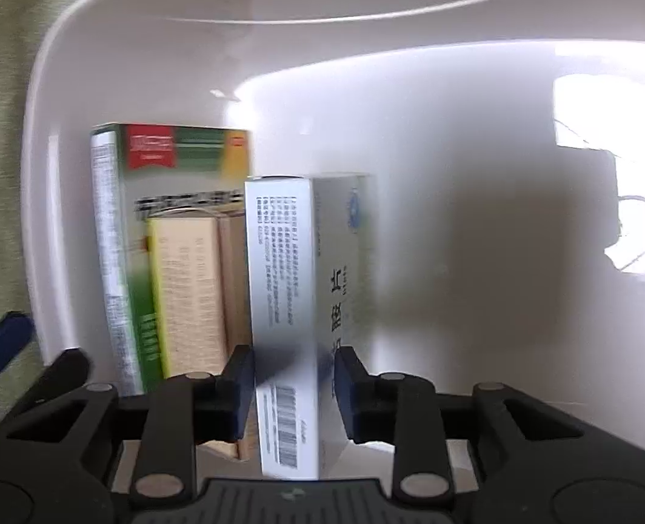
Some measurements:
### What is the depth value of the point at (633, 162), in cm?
15.0

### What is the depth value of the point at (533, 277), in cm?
18.2

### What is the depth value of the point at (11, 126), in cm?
29.4

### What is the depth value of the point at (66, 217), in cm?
17.7

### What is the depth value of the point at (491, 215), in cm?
18.6

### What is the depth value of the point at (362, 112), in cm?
20.4

